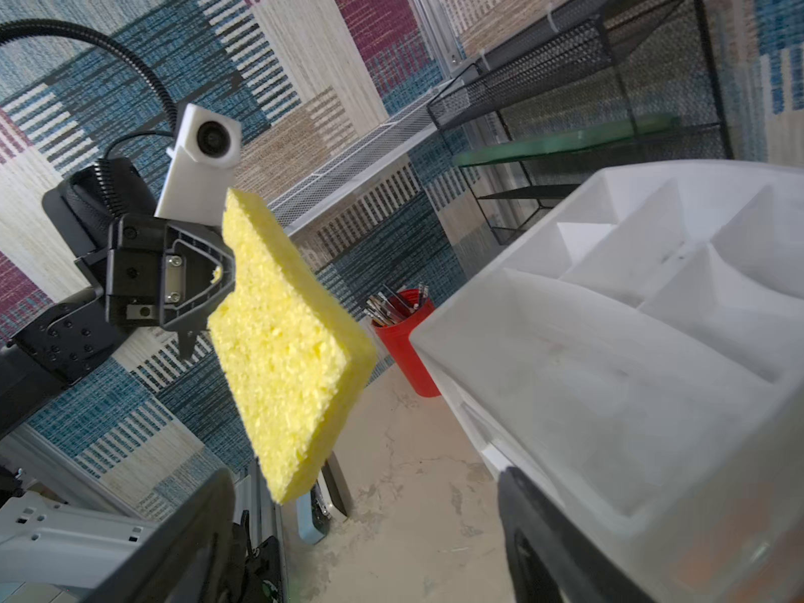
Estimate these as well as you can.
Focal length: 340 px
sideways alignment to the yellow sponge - Left 2.6 cm.
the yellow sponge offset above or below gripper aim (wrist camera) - Up 1.6 cm.
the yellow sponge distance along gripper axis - 3.8 cm.
